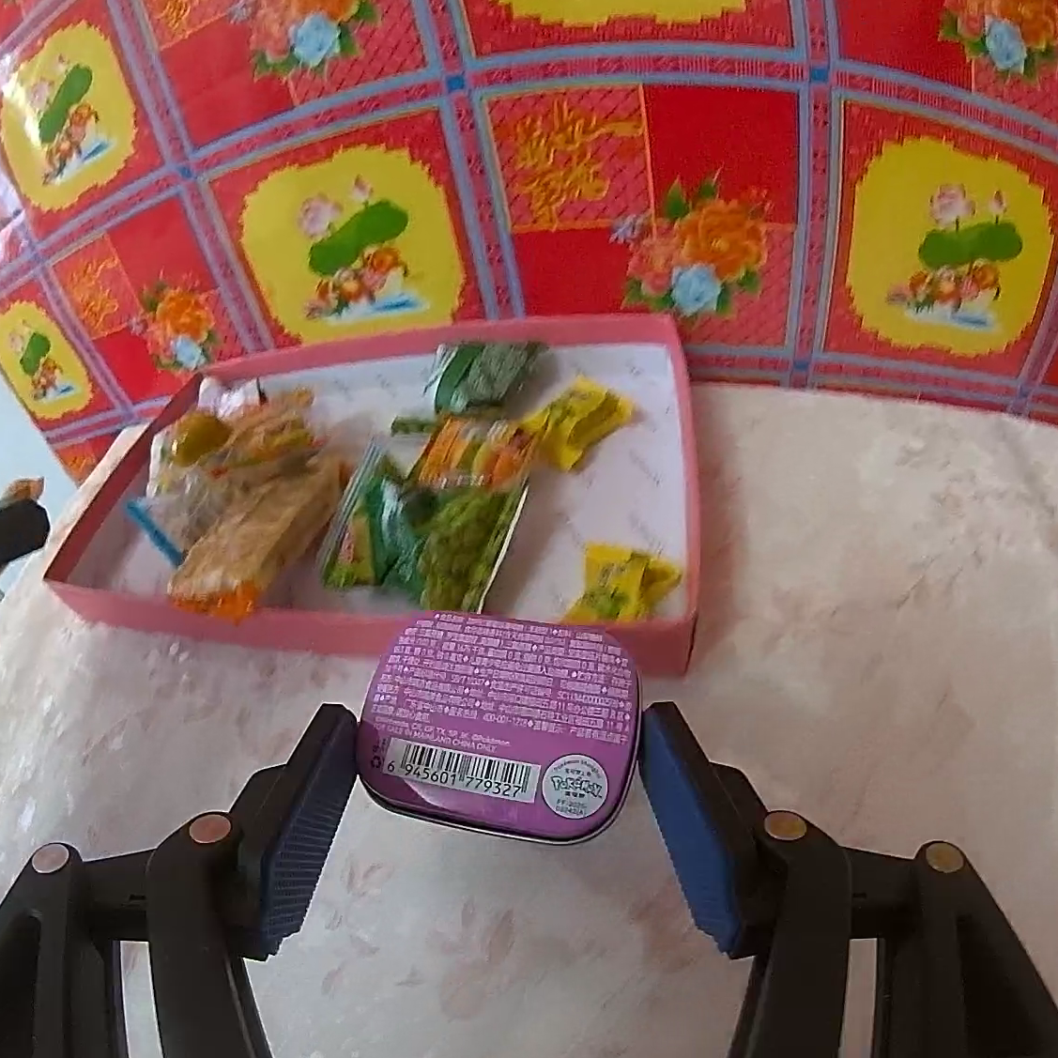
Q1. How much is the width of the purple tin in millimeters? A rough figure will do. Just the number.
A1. 57

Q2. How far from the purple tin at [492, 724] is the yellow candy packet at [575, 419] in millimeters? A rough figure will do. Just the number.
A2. 149

